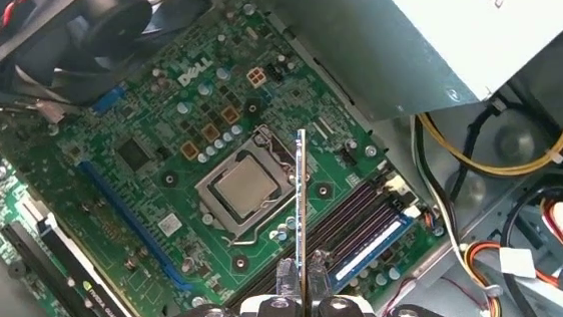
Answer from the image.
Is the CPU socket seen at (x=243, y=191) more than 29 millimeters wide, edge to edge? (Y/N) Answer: Y
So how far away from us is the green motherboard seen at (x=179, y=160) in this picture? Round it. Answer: 28 centimeters
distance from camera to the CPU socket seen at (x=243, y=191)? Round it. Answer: 27 centimeters
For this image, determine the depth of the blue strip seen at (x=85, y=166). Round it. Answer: 26 centimeters
